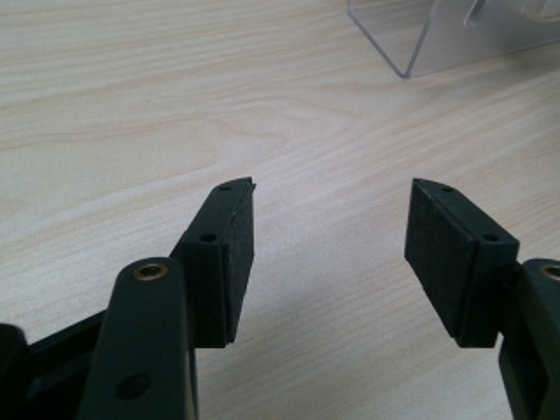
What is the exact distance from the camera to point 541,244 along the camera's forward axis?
15.0cm

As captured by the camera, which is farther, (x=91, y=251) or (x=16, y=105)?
(x=16, y=105)

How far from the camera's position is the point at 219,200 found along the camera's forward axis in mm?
96

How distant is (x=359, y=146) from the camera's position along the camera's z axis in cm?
17.1

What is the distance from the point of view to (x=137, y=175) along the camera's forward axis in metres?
0.16

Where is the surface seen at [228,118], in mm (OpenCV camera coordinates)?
(-23, -42, 174)

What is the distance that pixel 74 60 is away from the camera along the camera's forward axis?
187 mm

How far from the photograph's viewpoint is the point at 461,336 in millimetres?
80

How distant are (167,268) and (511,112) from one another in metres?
0.19

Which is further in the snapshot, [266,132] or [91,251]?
[266,132]

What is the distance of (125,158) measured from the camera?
0.16 m

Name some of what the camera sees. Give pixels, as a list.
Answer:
- clear stand (408,41)

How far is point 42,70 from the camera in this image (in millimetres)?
182

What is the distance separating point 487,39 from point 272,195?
14.5 cm

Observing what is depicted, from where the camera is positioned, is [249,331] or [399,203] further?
[399,203]

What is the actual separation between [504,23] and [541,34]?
0.150 ft

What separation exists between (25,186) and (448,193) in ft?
0.49

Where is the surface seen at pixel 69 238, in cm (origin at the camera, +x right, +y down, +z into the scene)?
(-7.5, 1.0, 14.0)
